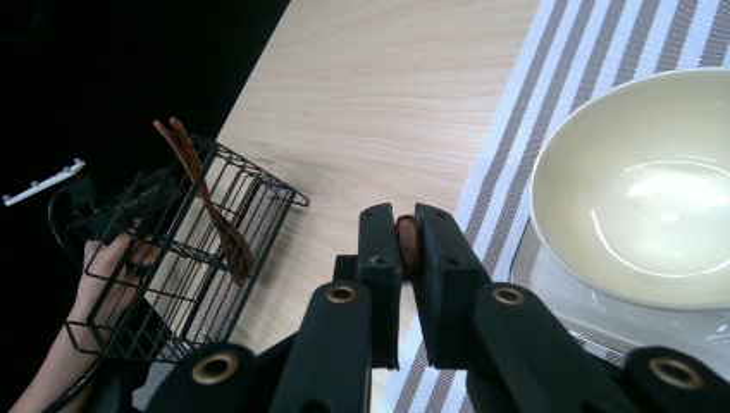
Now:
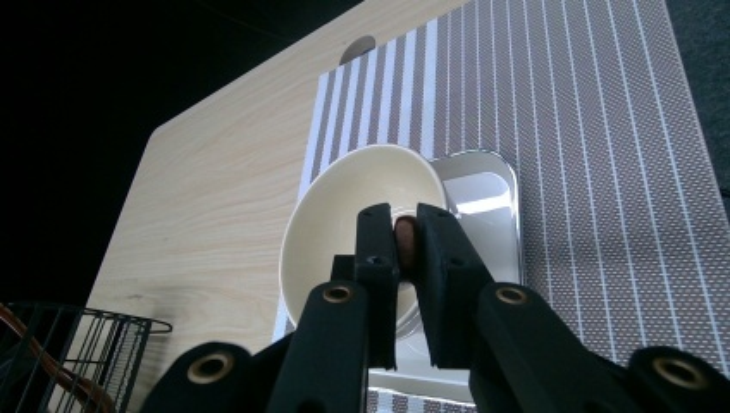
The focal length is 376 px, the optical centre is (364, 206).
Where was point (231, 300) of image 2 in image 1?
[388, 195]
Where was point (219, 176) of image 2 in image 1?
[384, 60]
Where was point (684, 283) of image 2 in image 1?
out of view
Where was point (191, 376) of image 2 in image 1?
on the gripper
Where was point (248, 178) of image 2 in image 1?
[426, 70]
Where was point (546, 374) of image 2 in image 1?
on the gripper
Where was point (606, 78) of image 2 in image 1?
out of view
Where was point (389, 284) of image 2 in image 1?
on the gripper
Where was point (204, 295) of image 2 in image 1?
[352, 181]
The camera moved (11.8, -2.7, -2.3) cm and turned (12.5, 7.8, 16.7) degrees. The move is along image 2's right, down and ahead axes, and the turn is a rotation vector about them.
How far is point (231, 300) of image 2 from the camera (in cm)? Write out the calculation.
Match in image 1: (388, 195)
Lens distortion: small
Corrected for the turn = (388, 195) rotated by (-12.5, -7.8, -16.7) degrees = (345, 278)
Disparity in x = 345 - 231 = 114 px
Pixels from centre = 345 - 364 = -19 px
Depth = (focal length * move right - pixels from centre * move ahead) / disparity = (376 * 11.8 - (-19) * (-2.3)) / 114 = (4436.8 - 43.7) / 114 = 4393.1 / 114 = 38.5 cm
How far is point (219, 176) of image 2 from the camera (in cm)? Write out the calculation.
Match in image 1: (384, 60)
Lens distortion: small
Corrected for the turn = (384, 60) rotated by (-12.5, -7.8, -16.7) degrees = (304, 154)
Disparity in x = 304 - 219 = 85 px
Pixels from centre = 304 - 364 = -60 px
Depth = (focal length * move right - pixels from centre * move ahead) / disparity = (376 * 11.8 - (-60) * (-2.3)) / 85 = (4436.8 - 138) / 85 = 4298.8 / 85 = 50.6 cm
